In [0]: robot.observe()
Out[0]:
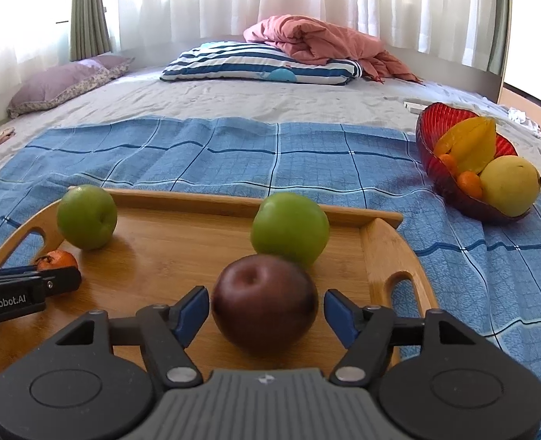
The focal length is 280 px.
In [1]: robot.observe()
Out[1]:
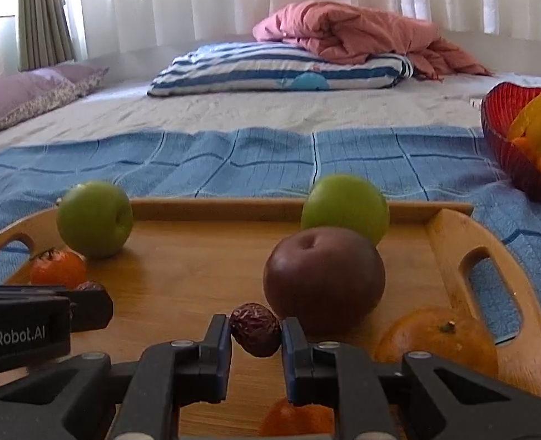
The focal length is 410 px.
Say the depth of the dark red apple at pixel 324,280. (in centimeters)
20.0

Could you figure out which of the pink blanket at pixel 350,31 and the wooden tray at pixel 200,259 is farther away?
pink blanket

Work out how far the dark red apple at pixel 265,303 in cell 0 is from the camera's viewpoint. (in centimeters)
15.1

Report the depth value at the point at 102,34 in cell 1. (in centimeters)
150.9

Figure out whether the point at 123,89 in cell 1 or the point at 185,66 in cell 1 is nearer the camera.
point at 185,66 in cell 1

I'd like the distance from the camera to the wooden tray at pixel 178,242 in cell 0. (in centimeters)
24.5

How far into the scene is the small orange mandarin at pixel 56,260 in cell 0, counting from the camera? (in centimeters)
18.0

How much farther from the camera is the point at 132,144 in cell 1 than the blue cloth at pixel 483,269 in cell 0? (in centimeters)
33.4

